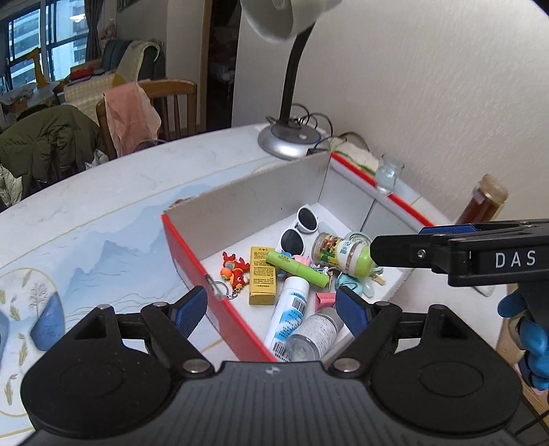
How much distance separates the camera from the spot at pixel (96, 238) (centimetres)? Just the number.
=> 34.3
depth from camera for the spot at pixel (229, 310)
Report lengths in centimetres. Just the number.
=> 19.3
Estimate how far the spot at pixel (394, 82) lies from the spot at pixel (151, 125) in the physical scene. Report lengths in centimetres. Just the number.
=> 94.9
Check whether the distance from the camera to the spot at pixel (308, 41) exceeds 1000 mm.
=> No
